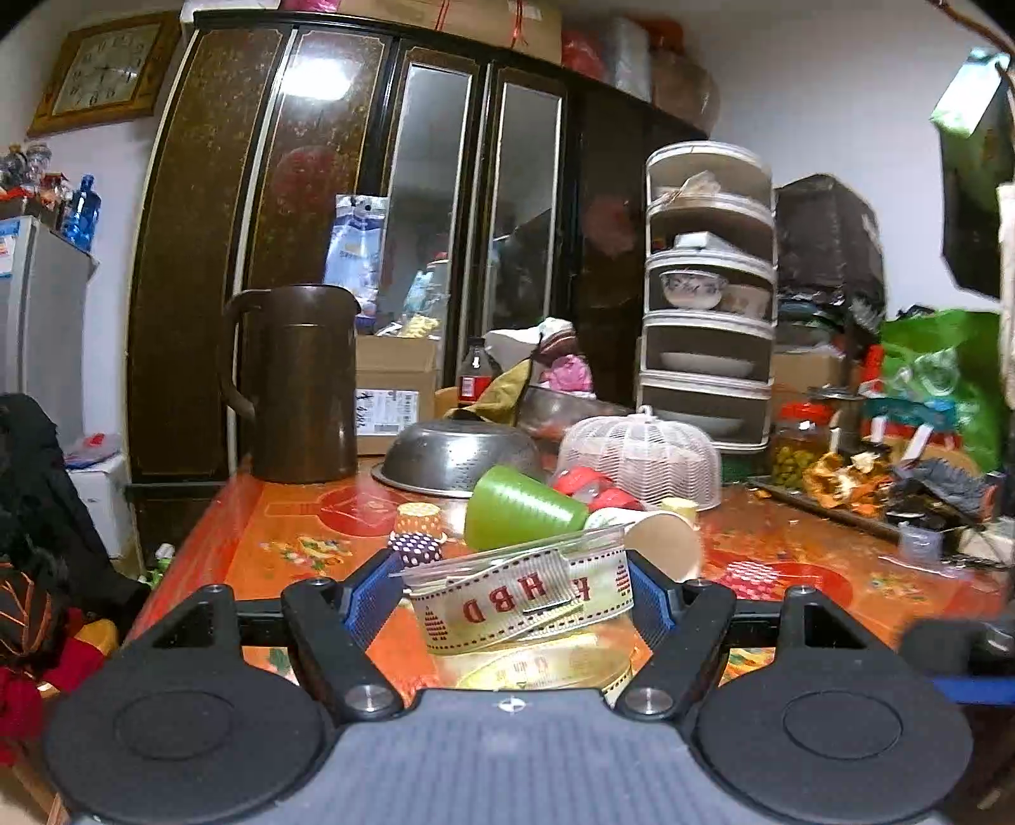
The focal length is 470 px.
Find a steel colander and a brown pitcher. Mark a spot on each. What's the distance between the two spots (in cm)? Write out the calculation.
Steel colander: pixel (460, 454), depth ≈ 59.4 cm
Brown pitcher: pixel (299, 381), depth ≈ 56.3 cm
Gap across the image ≈ 22.9 cm
Depth gap = 59.4 − 56.3 = 3.1 cm
Straight-line distance = √(gap across the image² + depth gap²) = √(22.9² + 3.1²) = 23.1 cm
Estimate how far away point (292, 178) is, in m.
1.012
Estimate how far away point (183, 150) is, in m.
0.845
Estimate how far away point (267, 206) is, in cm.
100.3
